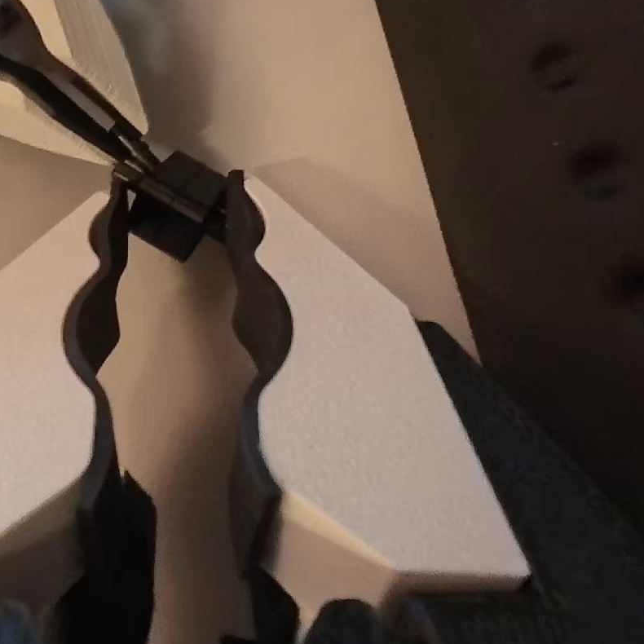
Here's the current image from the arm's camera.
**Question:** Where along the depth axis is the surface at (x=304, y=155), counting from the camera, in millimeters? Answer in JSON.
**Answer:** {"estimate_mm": 155}

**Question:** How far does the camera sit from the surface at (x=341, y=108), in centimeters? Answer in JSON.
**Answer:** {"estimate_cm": 15.5}

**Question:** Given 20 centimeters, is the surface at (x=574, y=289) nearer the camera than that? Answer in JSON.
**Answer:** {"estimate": true}

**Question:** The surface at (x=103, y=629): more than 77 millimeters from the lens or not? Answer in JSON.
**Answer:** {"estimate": true}

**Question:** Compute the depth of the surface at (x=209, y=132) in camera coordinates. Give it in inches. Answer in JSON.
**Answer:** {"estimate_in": 6.4}

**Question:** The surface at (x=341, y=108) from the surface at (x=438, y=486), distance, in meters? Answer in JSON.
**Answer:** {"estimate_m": 0.103}

